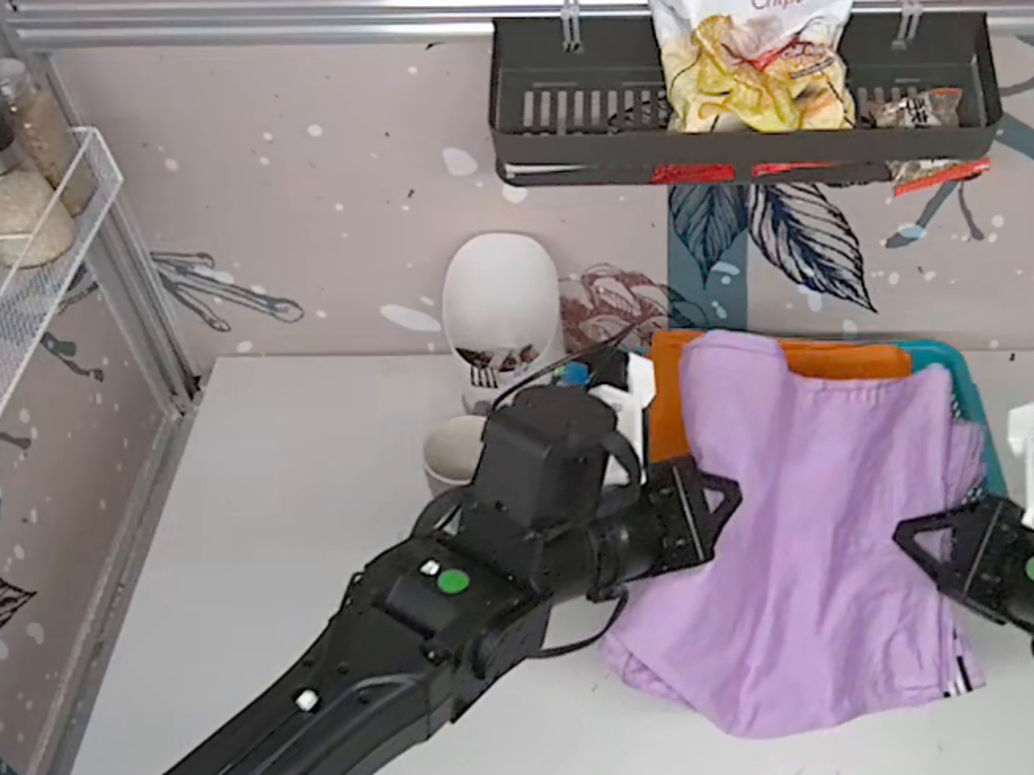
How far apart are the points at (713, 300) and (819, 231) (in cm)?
13.6
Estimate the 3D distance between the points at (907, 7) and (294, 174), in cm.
59.1
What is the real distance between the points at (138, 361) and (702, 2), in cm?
73.3
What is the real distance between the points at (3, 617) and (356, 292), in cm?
46.2
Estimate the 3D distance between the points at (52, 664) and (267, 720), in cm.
69.2
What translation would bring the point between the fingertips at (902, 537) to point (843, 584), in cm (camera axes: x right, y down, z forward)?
-3.8, 3.4, 1.7
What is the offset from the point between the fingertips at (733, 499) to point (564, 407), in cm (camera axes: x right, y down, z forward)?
-10.0, -5.4, -16.8
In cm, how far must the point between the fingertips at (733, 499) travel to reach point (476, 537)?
22.6
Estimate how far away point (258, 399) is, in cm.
124.4
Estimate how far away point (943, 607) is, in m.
0.740
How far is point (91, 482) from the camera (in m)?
1.180
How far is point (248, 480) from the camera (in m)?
1.177
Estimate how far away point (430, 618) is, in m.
0.551
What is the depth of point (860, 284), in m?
1.225
